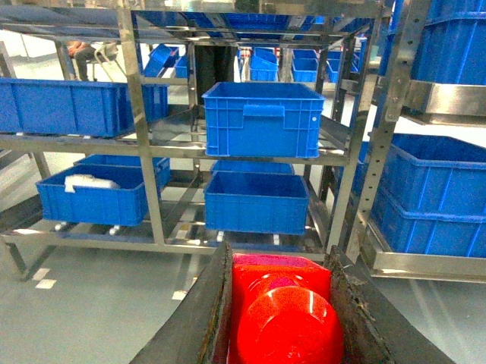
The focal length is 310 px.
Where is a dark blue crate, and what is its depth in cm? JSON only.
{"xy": [247, 202], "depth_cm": 121.2}
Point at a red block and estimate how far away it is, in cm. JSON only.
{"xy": [284, 318], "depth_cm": 6.9}
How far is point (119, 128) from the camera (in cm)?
105.6
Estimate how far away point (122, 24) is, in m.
0.804
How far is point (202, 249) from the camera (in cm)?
118.5
